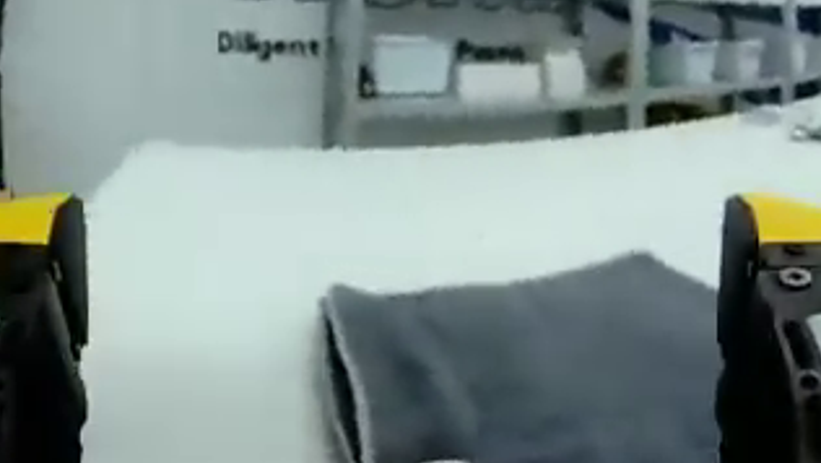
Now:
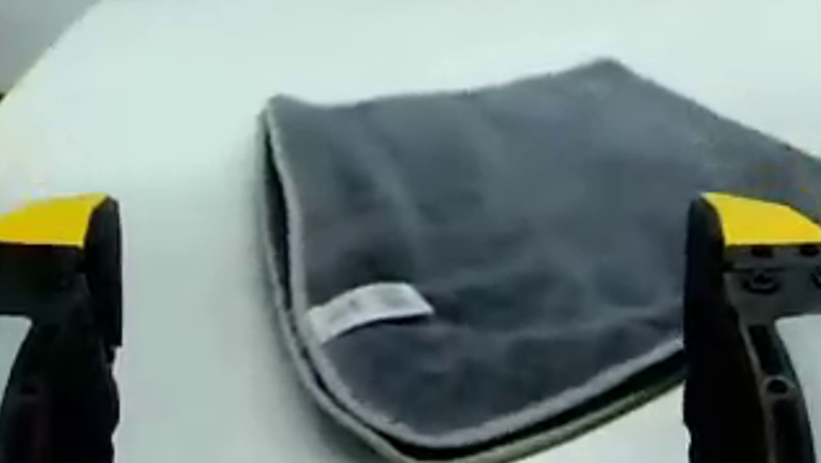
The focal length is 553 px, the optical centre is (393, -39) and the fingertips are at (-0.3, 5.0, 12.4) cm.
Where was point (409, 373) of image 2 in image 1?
out of view
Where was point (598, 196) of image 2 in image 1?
[630, 382]
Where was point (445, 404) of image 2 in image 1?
out of view
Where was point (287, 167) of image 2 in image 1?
[350, 357]
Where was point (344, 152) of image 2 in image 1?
[401, 342]
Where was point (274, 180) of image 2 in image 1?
[338, 367]
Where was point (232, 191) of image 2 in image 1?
[296, 368]
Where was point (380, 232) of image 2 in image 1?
[438, 418]
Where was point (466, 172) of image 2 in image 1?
[511, 363]
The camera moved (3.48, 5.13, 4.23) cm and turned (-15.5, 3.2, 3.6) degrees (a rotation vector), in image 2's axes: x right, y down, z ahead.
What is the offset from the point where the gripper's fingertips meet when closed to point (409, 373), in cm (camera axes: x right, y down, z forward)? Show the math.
Match in image 1: out of view, so can't triangulate
Estimated depth ~ 17.0 cm
Right of the camera ~ 0.6 cm
Down from the camera ~ 15.9 cm
Offset = (right, down, depth) - fingertips = (0.6, 15.9, 17.0) - (-0.3, 5.0, 12.4) = (0.9, 10.9, 4.6) cm
Between the fingers? no
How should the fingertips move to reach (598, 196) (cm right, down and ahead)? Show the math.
Match in image 1: (630, 382)
Lens distortion: too large to triangulate
Estimated depth ~ 29.8 cm
Right of the camera ~ 12.5 cm
Down from the camera ~ 14.3 cm
Offset = (right, down, depth) - fingertips = (12.5, 14.3, 29.8) - (-0.3, 5.0, 12.4) = (12.8, 9.3, 17.4) cm
Between the fingers? no
